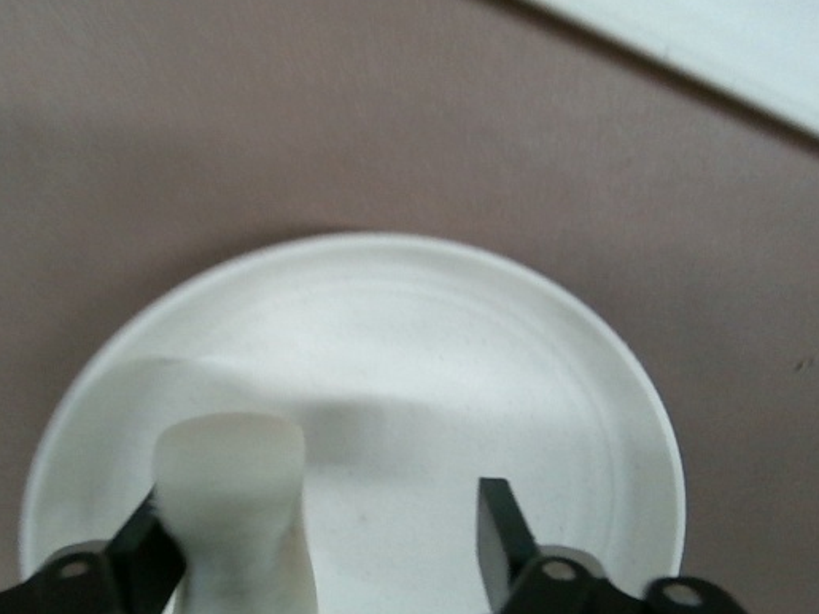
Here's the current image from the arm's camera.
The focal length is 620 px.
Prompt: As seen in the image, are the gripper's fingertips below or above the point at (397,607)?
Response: The gripper's fingertips appear above the point at (397,607) in the image.

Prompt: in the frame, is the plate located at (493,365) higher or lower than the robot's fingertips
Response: The plate located at (493,365) is higher in the frame.

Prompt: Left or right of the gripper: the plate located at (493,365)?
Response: Right for the plate located at (493,365).

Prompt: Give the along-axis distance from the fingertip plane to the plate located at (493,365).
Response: Roughly 0.031 m ahead of the tips.

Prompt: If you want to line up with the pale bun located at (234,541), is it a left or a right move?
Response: Pretty sure it's left.

